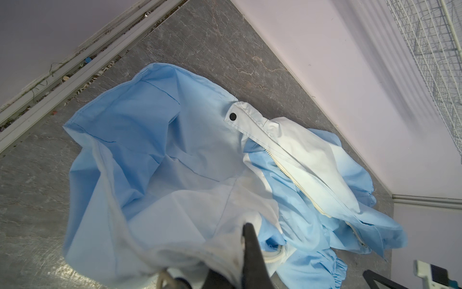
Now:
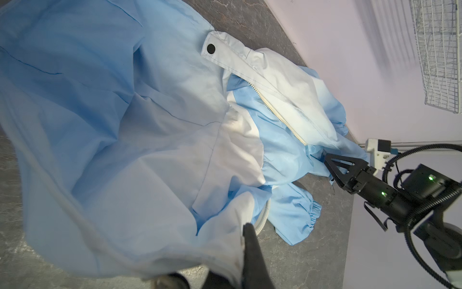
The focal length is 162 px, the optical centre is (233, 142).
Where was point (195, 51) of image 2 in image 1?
[220, 117]
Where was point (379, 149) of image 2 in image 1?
moved
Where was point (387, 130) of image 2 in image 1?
[424, 183]
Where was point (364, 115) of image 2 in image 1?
[394, 165]
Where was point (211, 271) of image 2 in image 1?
on the gripper
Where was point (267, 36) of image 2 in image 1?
[287, 94]
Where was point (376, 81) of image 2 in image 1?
[403, 133]
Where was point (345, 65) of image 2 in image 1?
[367, 117]
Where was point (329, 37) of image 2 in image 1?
[348, 93]
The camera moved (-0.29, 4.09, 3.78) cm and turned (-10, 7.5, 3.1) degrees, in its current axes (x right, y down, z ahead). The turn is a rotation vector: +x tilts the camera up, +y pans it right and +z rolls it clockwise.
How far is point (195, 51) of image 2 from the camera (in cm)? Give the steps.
In image 1: (220, 117)
Lens distortion: small, but non-square pixels can throw off triangulation
Estimated depth ≈ 28.9 cm
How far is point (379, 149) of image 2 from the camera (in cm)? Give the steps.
In image 1: it moved, so can't triangulate
Estimated depth ≈ 39.9 cm
